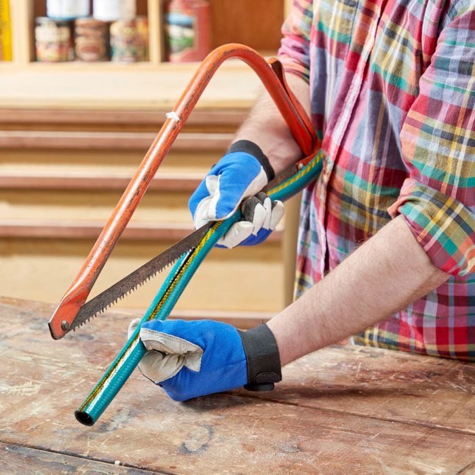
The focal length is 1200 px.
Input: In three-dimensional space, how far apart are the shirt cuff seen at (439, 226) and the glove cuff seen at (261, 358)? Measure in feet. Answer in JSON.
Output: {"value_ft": 0.9}
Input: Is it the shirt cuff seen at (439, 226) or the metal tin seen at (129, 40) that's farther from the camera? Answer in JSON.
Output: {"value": "metal tin"}
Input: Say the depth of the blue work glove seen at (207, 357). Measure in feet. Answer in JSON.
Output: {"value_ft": 4.8}
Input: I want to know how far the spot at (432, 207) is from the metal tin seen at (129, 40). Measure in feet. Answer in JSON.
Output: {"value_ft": 5.3}
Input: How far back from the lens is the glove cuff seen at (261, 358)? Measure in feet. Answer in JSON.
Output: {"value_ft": 4.9}
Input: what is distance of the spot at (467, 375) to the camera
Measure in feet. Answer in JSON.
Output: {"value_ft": 5.2}
